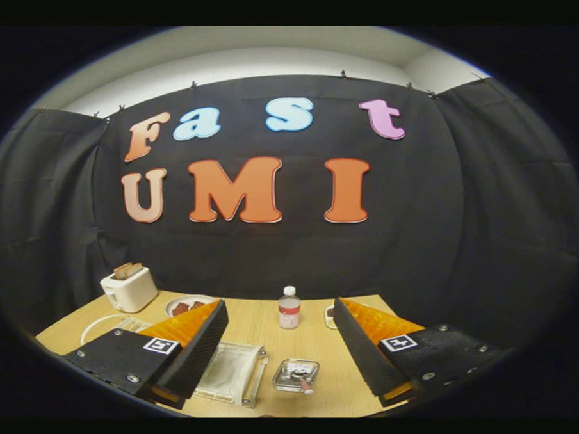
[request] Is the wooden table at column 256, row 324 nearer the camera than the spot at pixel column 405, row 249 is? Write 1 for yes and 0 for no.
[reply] 1
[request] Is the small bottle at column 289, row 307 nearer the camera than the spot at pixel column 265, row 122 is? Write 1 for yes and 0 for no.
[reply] 1
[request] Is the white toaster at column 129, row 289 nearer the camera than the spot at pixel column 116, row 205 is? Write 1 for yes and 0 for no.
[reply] 1
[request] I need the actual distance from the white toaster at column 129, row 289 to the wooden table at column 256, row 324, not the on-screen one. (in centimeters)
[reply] Between the white toaster at column 129, row 289 and the wooden table at column 256, row 324, the distance is 45.1 centimeters.
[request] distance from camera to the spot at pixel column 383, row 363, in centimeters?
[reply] Measured from the camera, the spot at pixel column 383, row 363 is 5.9 centimeters away.
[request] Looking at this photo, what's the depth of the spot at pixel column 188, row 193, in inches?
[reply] From the viewpoint of this photo, the spot at pixel column 188, row 193 is 29.1 inches away.
